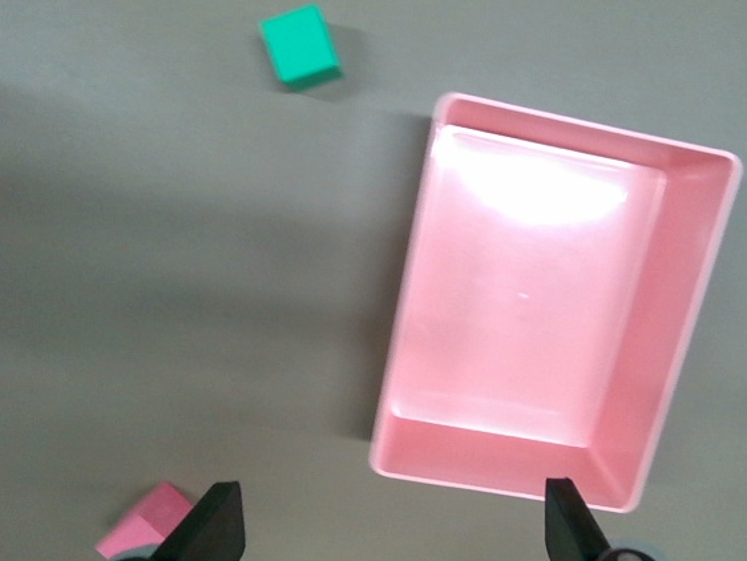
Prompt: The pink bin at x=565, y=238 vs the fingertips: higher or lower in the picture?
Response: In the picture, the pink bin at x=565, y=238 appears higher than the fingertips.

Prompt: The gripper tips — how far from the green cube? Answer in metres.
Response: Close to 0.377 m.

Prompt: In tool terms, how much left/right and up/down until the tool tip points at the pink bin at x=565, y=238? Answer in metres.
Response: Shift it 0.149 m to the right and 0.080 m up.

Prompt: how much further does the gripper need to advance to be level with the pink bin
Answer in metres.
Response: 0.351 m more.

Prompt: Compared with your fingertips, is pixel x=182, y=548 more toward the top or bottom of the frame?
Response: Pixel x=182, y=548 is nearer the bottom of the frame than the fingertips.

